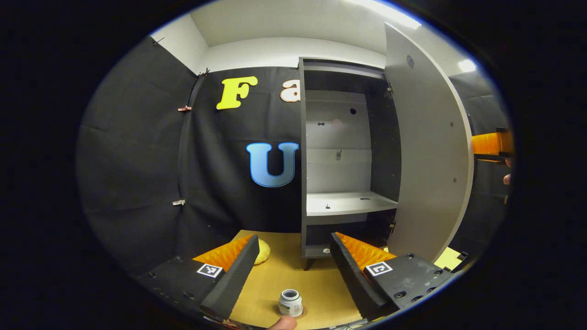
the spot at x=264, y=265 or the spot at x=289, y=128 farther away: the spot at x=289, y=128
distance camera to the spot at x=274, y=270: 45.7 cm
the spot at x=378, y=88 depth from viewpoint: 49.9 cm
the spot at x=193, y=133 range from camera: 80.2 cm
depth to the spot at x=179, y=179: 73.9 cm
